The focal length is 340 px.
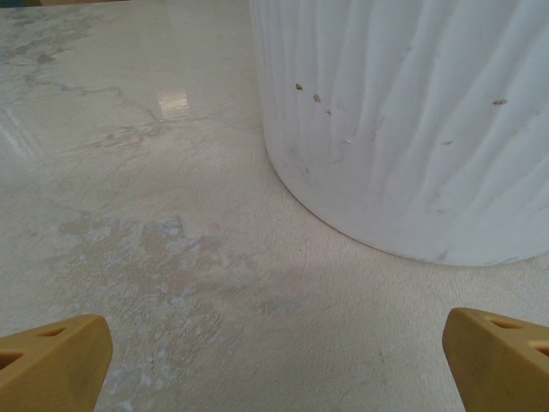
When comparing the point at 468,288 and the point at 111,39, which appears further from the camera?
the point at 111,39

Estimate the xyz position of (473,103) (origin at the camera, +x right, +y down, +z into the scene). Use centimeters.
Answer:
(5.9, -2.9, 9.6)

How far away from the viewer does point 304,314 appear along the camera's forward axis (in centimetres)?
16.1

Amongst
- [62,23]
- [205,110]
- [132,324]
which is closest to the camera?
[132,324]

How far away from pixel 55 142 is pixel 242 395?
0.217 m

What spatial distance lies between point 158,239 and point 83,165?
88mm

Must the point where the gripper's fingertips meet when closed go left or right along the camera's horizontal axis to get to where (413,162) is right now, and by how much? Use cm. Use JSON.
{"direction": "right", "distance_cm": 5.1}

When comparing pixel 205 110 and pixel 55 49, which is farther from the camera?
pixel 55 49

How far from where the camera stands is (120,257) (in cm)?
18.2

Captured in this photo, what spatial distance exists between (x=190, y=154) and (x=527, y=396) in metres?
0.211

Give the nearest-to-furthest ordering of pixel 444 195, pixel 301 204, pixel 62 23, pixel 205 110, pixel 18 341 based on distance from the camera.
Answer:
pixel 18 341
pixel 444 195
pixel 301 204
pixel 205 110
pixel 62 23

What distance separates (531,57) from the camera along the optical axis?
8.2 centimetres

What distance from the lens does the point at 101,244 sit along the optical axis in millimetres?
187

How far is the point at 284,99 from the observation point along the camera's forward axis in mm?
155

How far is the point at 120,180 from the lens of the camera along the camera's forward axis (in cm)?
21.8

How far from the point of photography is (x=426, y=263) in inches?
6.97

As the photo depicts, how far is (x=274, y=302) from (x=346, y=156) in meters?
0.079

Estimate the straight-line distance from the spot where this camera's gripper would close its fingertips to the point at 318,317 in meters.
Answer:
0.073

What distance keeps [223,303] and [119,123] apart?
17.0 centimetres

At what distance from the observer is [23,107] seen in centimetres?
26.9

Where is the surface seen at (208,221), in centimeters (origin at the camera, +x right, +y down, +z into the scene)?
(-3.6, 1.0, 19.6)

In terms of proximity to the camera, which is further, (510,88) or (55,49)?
(55,49)

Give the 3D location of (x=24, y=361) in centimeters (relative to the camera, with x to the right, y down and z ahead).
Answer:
(-5.0, 3.2, 6.7)

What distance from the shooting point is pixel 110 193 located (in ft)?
0.691

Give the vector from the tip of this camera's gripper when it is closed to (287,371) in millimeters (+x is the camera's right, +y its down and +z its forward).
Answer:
(7, 39, 52)

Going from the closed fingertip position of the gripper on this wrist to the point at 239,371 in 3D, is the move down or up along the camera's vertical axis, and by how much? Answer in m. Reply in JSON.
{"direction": "down", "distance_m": 0.039}

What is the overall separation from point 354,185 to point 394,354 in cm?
7.8
